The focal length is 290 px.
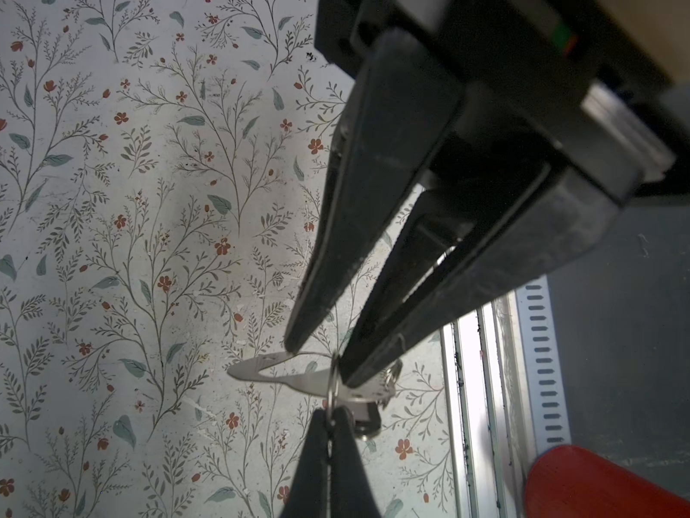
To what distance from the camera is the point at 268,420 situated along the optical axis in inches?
12.19

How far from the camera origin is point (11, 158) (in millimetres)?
333

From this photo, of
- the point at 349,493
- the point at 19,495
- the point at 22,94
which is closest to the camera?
the point at 349,493

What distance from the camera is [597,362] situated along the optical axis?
0.347 meters

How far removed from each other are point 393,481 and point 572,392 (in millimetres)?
220

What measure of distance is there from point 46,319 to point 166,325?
136mm

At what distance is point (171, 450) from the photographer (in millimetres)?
297

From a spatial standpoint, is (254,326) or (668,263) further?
(668,263)

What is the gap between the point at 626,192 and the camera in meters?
0.066

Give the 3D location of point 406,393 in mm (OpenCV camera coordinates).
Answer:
(66, 139, 326)

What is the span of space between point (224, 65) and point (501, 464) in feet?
1.820

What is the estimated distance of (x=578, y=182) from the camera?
65mm

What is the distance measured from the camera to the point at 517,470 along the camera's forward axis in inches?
12.69

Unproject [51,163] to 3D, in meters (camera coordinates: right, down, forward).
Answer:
(-0.363, -0.110, 0.336)

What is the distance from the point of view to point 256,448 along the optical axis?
304 millimetres

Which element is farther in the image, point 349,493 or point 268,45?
point 268,45

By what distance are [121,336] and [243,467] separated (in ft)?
0.624
